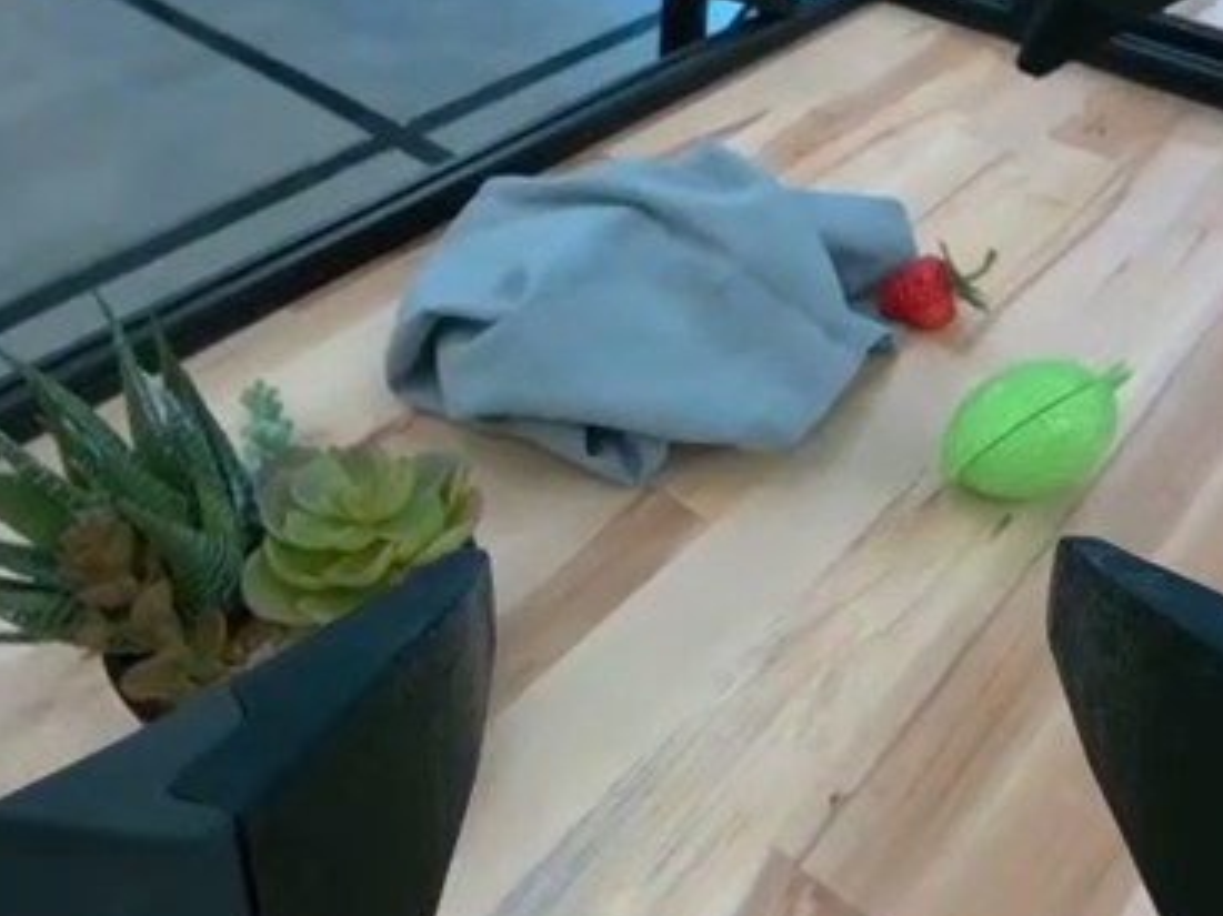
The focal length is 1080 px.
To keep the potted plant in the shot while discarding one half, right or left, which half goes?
right
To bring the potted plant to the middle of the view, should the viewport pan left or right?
left
